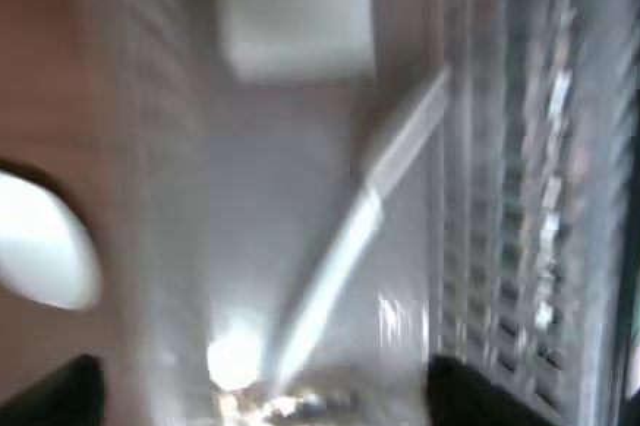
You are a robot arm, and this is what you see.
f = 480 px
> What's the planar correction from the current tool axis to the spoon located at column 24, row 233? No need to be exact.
10 centimeters left, 2 centimeters down
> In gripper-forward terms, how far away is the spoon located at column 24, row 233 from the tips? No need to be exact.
10 centimeters
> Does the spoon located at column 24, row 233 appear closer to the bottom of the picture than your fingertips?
no
